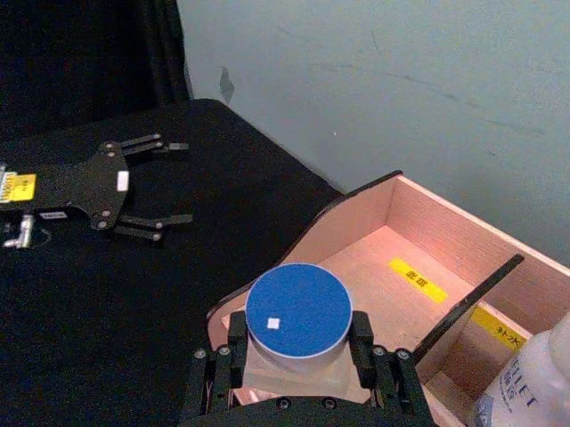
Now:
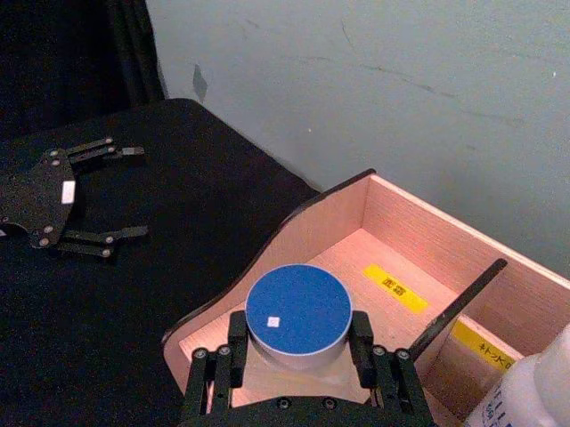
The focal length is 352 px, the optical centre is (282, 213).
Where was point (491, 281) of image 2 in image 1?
[508, 273]
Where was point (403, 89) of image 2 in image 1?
[429, 97]
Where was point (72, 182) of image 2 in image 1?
[126, 172]
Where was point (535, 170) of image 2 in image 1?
[552, 176]
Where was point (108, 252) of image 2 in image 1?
[158, 236]
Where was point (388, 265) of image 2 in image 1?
[411, 259]
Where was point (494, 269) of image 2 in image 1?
[511, 264]
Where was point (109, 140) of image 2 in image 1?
[157, 135]
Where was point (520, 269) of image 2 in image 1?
[536, 265]
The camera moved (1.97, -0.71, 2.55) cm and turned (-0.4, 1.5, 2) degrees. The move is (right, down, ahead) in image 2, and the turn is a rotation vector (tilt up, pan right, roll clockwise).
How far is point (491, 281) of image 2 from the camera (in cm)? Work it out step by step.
Match in image 1: (508, 273)
Lens distortion: small
With the camera's turn undone = (508, 273) rotated by (0.4, -1.5, -2) degrees = (497, 262)
Parallax in y = 262 - 281 = -19 px
Pixels from centre = 262 - 213 = 49 px
Depth = (focal length · move down - pixels from centre · move ahead) / parallax = (352 · (-0.71) - 49 · 2.55) / (-19) = (-249.92 - 124.95) / (-19) = -374.87 / (-19) = 19.7 cm
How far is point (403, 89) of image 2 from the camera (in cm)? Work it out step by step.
Match in image 1: (429, 97)
Lens distortion: small
With the camera's turn undone = (429, 97) rotated by (0.4, -1.5, -2) degrees = (414, 91)
Parallax in x = 414 - 403 = 11 px
Pixels from centre = 414 - 282 = 132 px
Depth = (focal length · move right - pixels from centre · move ahead) / parallax = (352 · 1.97 - 132 · 2.55) / 11 = (693.44 - 336.6) / 11 = 356.84 / 11 = 32.4 cm
